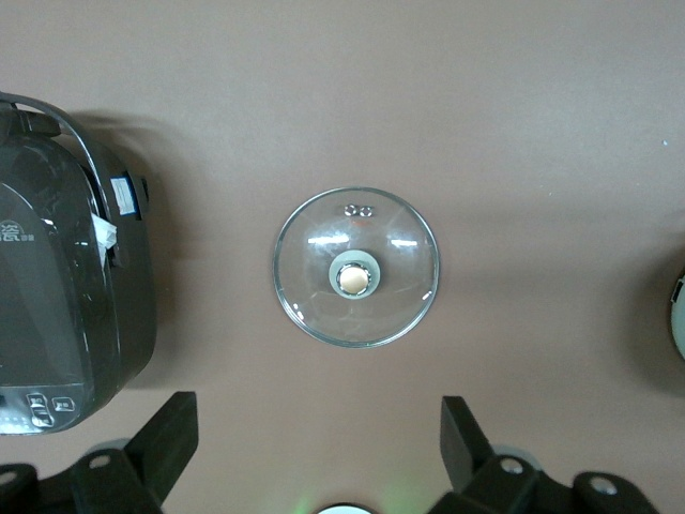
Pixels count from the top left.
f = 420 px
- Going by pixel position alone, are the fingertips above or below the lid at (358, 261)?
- In the picture, the fingertips are below the lid at (358, 261).
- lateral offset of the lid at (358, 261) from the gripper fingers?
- 1.0 in right to line up with the lid at (358, 261).
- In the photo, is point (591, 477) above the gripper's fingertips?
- No.
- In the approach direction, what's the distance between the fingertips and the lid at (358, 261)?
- 15.8 in or so.
